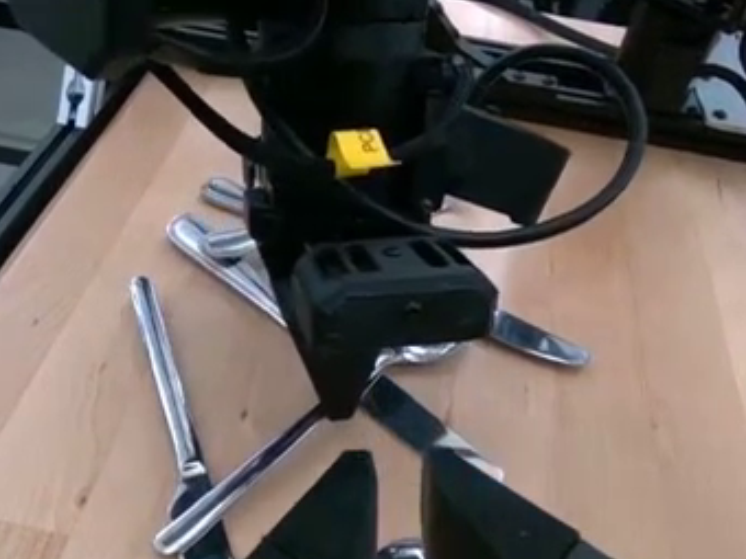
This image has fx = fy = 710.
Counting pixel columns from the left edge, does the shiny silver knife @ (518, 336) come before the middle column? no
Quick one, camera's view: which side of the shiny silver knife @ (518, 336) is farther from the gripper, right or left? right
